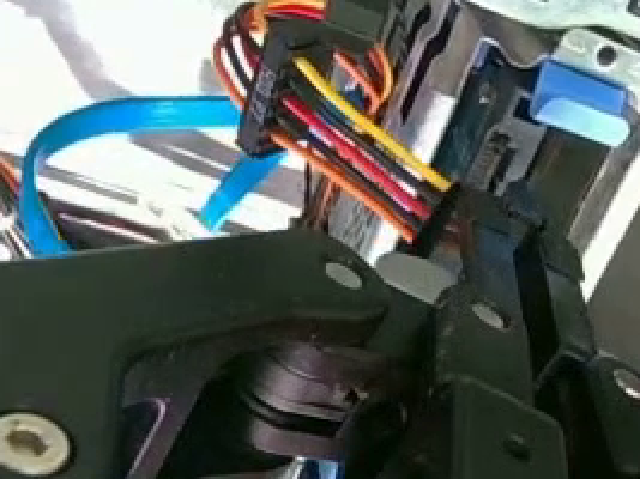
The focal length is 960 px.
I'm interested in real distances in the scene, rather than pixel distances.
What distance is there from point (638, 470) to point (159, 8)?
9.88 inches

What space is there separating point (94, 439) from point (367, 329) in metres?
0.044

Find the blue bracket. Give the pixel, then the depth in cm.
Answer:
(583, 101), 16.1 cm

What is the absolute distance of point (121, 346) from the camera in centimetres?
8.5

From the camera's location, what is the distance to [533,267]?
0.483 feet

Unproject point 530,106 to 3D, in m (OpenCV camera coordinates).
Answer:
(0.038, -0.024, 0.169)

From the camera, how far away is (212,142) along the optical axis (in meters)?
0.335

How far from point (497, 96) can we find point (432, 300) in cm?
6.1

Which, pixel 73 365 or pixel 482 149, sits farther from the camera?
pixel 482 149

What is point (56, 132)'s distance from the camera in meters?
0.186

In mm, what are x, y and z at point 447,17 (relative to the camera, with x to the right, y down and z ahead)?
(28, -48, 207)

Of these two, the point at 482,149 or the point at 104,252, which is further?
the point at 482,149

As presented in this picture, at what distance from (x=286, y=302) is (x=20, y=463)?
39 mm

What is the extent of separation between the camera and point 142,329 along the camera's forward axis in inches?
3.47

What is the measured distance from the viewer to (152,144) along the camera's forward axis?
0.335m

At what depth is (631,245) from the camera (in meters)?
0.298

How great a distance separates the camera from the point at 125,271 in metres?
0.095
